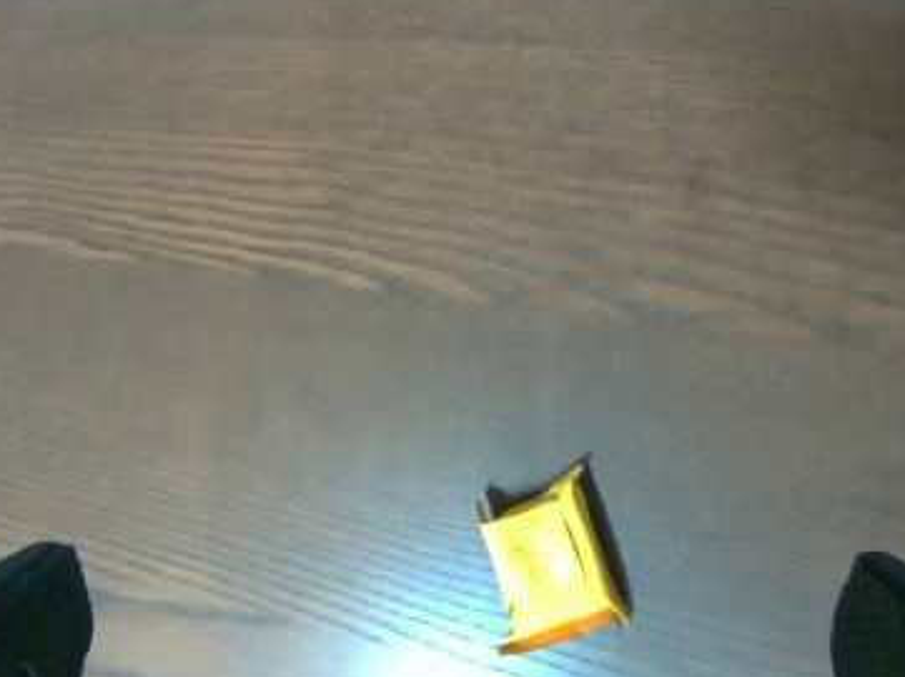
**Question:** The yellow packet, left or right of the fingertips, and how much?
a: 1.9in left
b: 1.9in right
**Answer:** b

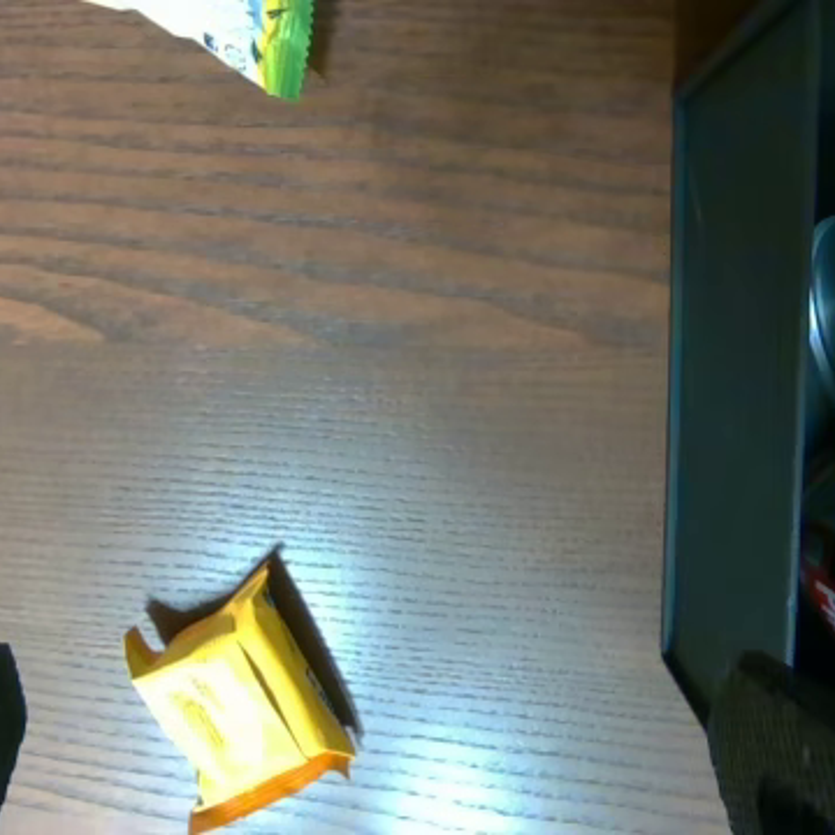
**Question:** The yellow packet at (233, 696), left or right of the fingertips, and how much?
a: 1.6in right
b: 1.6in left
**Answer:** b

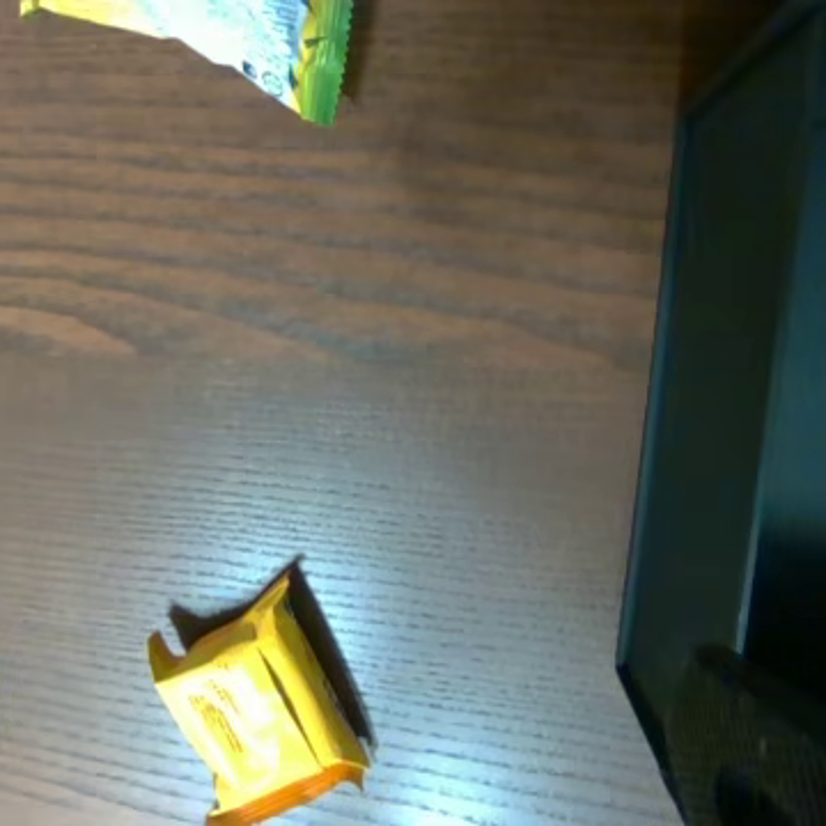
**Question:** The yellow packet at (242, 689), left or right of the fingertips, and how much?
a: 1.0in left
b: 1.0in right
**Answer:** a

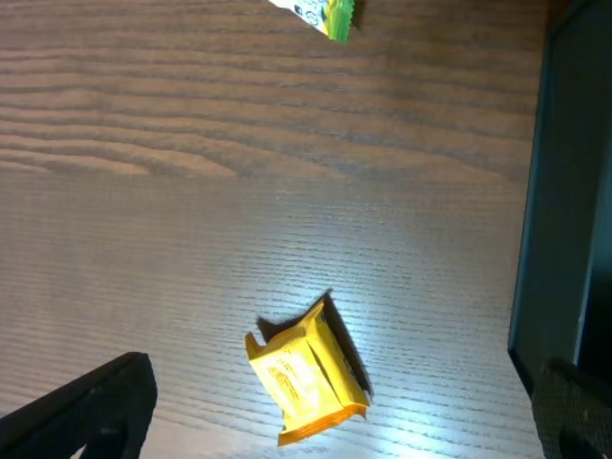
**Question:** The yellow packet at (302, 369), left or right of the fingertips, and how much?
a: 0.9in left
b: 0.9in right
**Answer:** a

